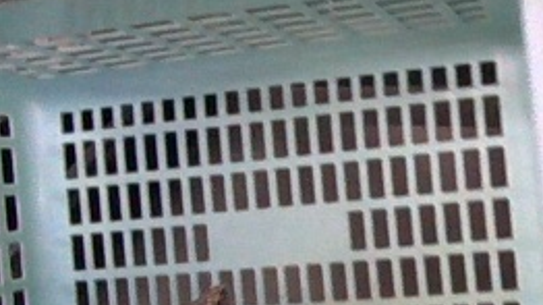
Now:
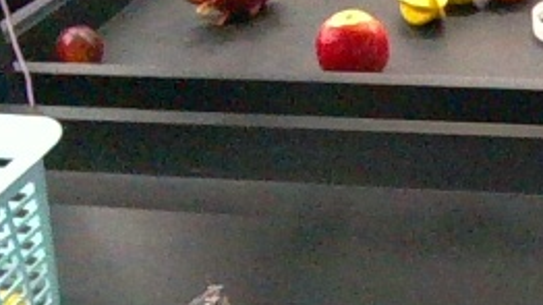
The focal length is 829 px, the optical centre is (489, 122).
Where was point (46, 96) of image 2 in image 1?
hidden
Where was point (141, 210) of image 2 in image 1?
hidden
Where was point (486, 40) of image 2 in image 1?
out of view
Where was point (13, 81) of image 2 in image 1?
out of view
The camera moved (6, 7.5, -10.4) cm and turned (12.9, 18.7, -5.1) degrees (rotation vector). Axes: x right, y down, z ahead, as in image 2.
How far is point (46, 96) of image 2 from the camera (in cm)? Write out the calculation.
Match in image 1: hidden, so can't triangulate
Estimated depth ~ 95.8 cm
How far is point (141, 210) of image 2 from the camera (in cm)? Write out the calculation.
Match in image 1: hidden, so can't triangulate
Estimated depth ~ 82.4 cm
